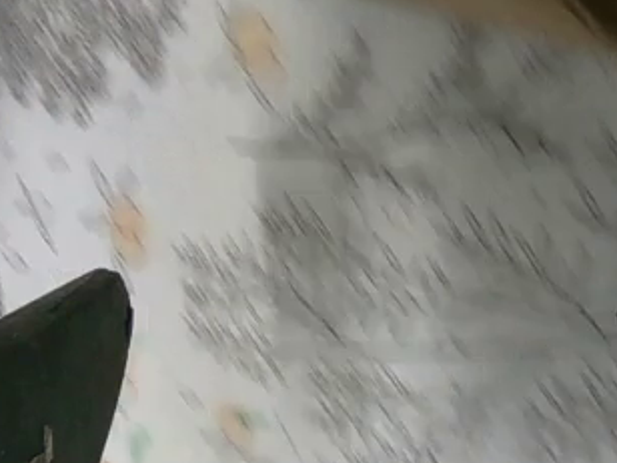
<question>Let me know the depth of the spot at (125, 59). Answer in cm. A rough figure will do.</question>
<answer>21</answer>
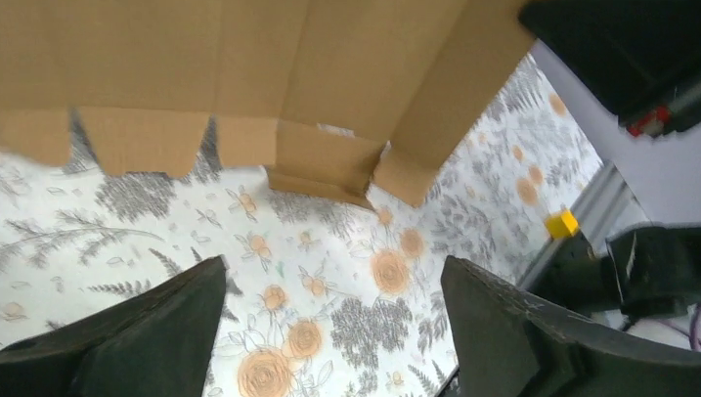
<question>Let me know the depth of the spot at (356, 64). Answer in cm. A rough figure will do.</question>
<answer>29</answer>
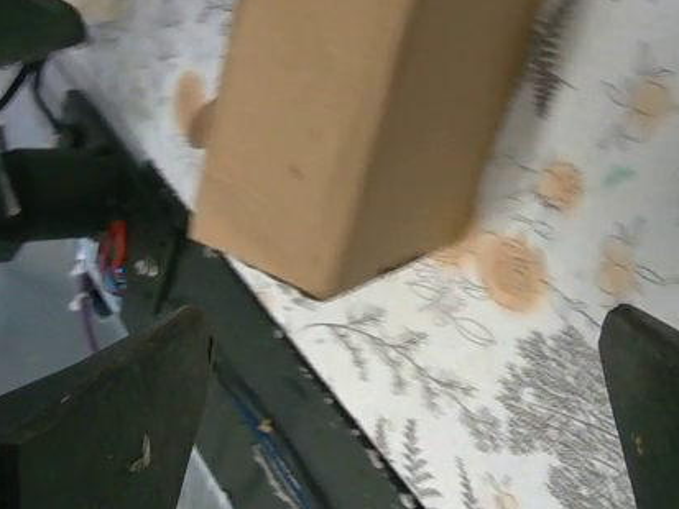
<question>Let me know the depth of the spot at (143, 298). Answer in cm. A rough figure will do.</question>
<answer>49</answer>
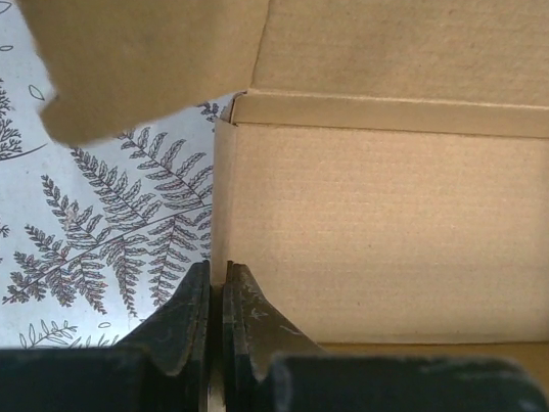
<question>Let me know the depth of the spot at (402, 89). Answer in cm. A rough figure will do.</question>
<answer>12</answer>
